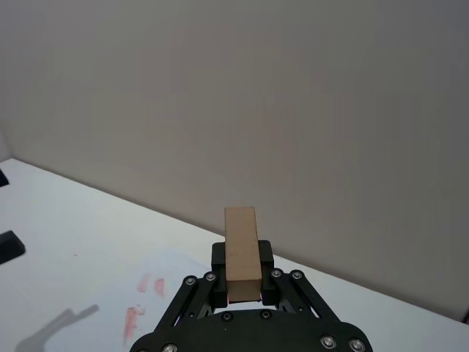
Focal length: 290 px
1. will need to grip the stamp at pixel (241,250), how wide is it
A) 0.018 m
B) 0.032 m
A
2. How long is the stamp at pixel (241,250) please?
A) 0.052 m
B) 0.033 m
A
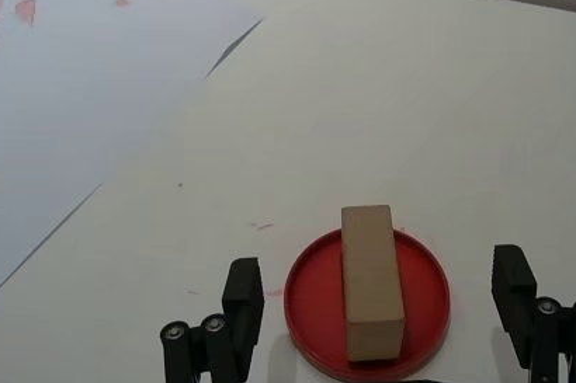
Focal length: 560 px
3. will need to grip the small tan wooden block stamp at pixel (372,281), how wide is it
0.019 m
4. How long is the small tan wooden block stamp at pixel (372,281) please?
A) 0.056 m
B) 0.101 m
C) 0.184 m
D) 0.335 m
A
